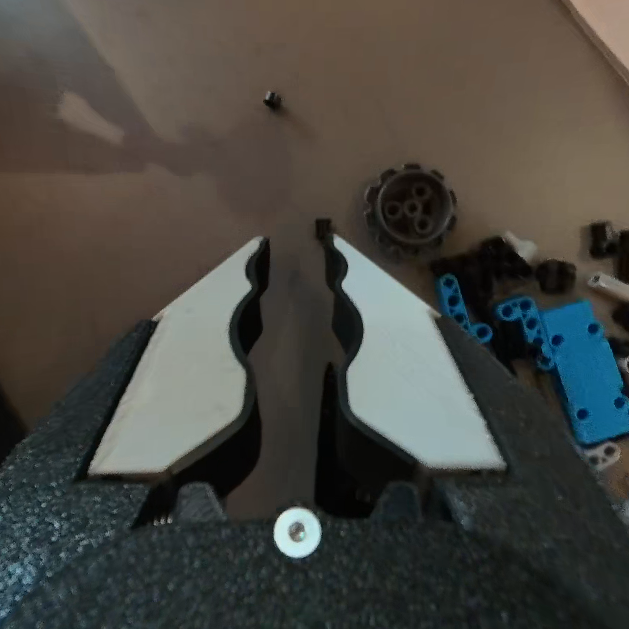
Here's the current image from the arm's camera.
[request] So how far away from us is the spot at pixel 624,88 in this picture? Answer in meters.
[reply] About 0.174 m from the camera.
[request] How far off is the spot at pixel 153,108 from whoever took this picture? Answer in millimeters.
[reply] Somewhere near 168 mm.
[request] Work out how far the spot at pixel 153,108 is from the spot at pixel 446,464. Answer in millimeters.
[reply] I'd say 181 mm.
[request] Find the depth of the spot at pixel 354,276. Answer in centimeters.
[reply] The depth is 10.9 cm.
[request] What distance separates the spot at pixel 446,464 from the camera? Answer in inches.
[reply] Close to 2.6 in.
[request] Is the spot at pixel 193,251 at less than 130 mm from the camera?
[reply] No.
